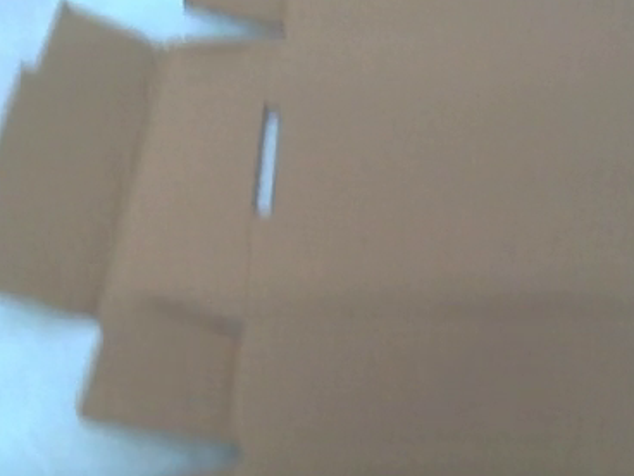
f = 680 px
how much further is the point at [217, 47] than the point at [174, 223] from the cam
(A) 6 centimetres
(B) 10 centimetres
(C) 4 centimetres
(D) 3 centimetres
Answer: A
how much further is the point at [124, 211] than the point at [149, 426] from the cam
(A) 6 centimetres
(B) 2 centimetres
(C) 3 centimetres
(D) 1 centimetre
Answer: A
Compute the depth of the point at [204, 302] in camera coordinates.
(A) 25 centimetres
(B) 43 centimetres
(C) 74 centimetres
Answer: A
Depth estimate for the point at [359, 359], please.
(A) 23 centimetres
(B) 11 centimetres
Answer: A
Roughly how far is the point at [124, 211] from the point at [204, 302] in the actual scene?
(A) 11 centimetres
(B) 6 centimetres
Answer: B
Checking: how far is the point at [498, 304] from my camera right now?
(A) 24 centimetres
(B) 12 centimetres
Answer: A
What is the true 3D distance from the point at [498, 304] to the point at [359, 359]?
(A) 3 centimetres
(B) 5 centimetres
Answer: B
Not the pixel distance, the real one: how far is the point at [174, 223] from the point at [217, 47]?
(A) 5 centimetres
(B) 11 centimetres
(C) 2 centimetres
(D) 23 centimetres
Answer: B
